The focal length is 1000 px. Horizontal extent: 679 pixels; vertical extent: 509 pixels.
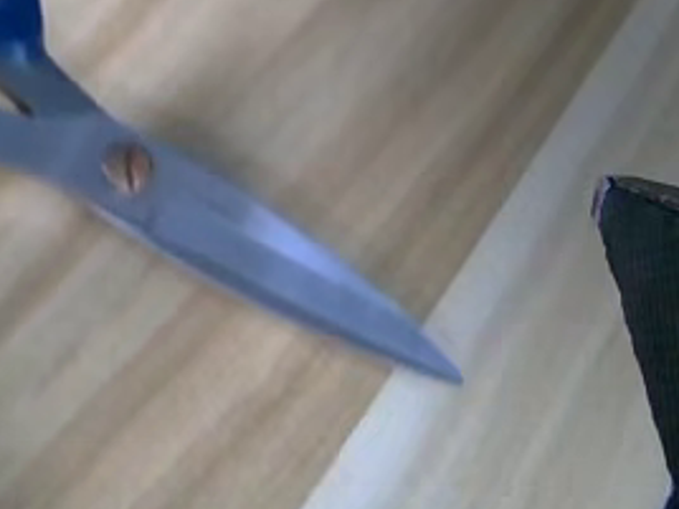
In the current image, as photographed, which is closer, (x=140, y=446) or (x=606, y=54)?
(x=140, y=446)

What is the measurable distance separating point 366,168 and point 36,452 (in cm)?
8.7

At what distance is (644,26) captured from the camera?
0.248 meters

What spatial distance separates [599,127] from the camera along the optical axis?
0.232 m

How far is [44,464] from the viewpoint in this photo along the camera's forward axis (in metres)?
0.168

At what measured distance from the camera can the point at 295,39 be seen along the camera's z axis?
0.708 feet

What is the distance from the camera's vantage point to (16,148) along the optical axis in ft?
0.595

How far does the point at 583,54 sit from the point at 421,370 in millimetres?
91

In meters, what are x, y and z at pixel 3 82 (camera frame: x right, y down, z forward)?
(-0.066, -0.033, 0.187)

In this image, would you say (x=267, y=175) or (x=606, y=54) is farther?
(x=606, y=54)

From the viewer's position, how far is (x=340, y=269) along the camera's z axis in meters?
0.192

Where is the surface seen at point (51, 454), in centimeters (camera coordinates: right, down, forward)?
(-4.9, 3.4, 16.9)

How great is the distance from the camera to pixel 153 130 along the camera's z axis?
197 millimetres

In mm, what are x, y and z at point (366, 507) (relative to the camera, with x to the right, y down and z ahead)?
(4, 44, 184)

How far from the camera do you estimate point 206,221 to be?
18.6 cm

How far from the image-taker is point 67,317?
178 millimetres

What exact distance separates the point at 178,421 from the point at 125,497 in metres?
0.016

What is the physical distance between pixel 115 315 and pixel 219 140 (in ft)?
0.141

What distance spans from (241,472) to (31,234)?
0.187ft

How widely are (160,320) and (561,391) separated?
79 millimetres
